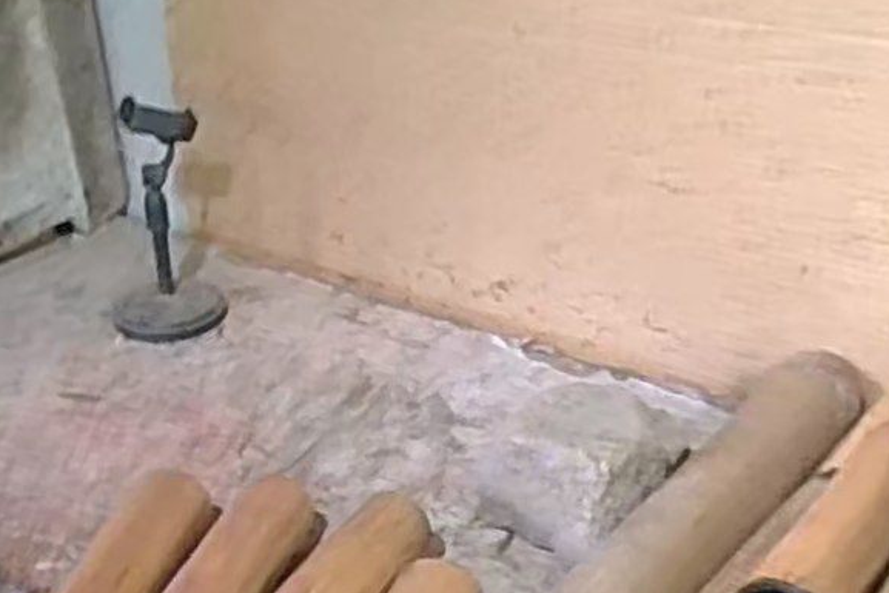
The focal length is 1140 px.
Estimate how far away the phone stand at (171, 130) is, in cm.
109.9
